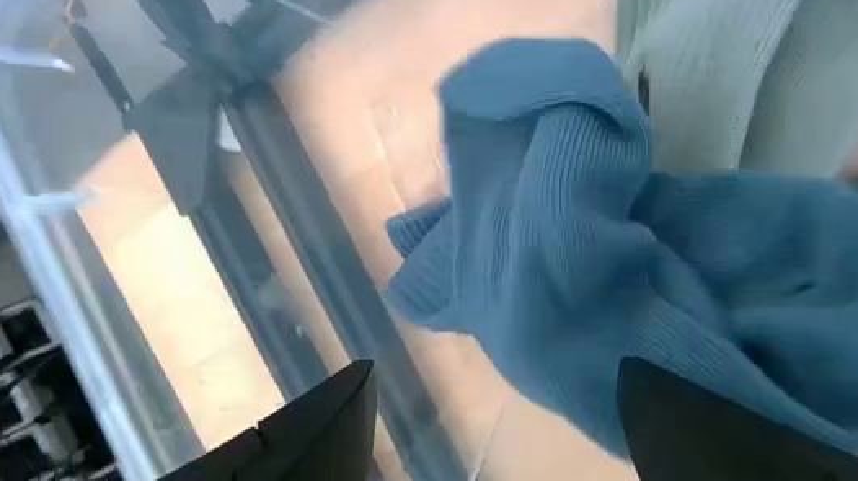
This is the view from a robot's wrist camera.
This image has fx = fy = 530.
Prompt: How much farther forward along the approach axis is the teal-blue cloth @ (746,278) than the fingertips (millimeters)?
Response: Roughly 12 millimeters.

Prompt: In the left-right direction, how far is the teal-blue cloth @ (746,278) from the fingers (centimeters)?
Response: Right: 5.6 centimeters.

